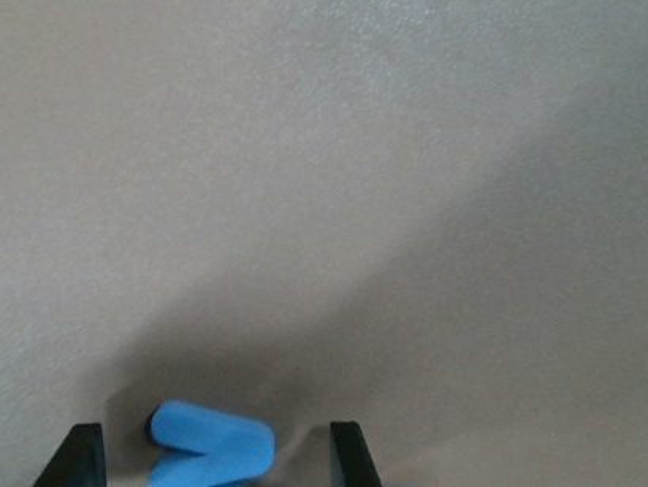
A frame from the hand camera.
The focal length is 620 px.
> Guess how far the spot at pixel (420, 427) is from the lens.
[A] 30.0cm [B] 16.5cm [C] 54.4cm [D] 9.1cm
B
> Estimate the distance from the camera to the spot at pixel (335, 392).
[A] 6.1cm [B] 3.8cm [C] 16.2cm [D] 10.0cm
C
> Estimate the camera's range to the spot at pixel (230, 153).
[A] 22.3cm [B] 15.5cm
B
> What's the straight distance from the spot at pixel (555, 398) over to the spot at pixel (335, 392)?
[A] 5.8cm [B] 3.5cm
A
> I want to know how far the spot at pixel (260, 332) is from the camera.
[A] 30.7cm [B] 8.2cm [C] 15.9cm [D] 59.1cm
C
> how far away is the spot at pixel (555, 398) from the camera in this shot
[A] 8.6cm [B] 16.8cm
B
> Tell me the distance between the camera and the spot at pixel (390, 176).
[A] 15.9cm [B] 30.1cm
A
